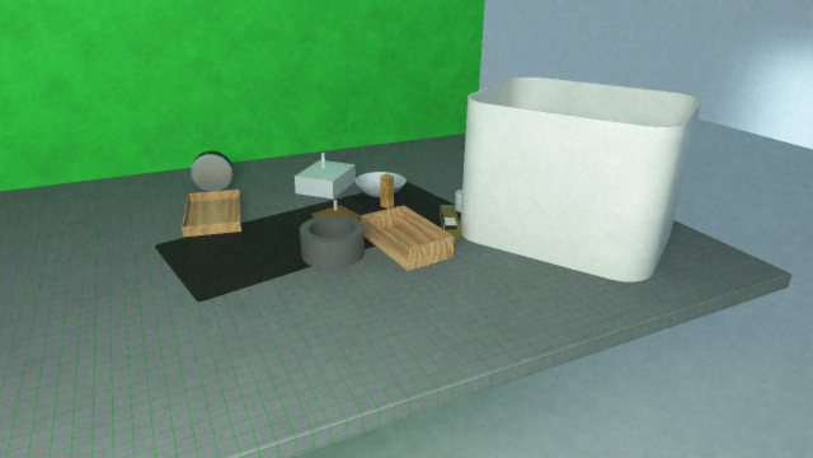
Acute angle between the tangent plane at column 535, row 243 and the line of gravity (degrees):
0
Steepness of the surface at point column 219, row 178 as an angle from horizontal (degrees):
90
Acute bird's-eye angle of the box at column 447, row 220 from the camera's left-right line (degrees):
87
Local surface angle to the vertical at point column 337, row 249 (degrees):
0
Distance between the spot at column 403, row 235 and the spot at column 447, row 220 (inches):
3.3
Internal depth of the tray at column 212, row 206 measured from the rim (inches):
0.7
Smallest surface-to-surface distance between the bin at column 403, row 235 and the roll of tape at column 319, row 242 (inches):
0.9
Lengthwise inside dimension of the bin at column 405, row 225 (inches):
5.9
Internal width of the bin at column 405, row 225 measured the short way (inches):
3.3
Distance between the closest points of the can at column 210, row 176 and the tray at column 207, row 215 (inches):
1.7
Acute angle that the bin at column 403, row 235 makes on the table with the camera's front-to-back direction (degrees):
33
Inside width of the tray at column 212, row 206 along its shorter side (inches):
3.8
